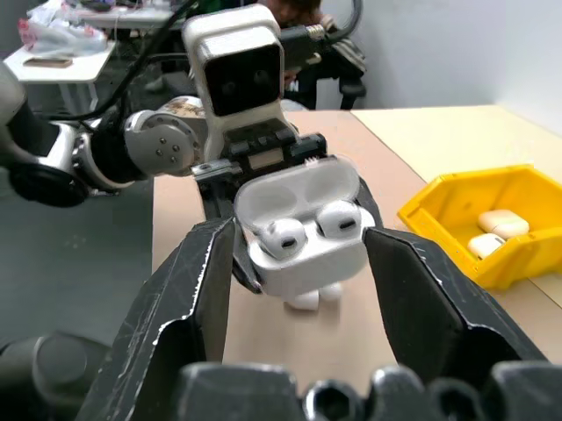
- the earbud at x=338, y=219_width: 1.8 centimetres.
